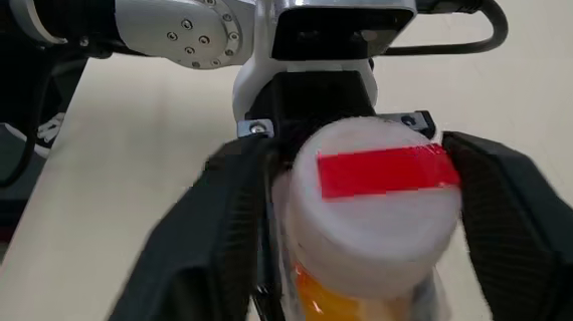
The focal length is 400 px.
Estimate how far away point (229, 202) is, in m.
0.07
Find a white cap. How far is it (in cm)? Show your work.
Pixel: (369, 246)
Endpoints: (289, 196), (456, 221)
Apparent size = sqrt((456 - 289)^2 + (221 - 196)^2) = 169 px
Actual size ≈ 3.7 cm
Depth = focal length * actual size / apparent size = 400 * 3.7 / 169 = 8.8 cm
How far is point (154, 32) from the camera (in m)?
0.21
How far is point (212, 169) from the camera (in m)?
0.08
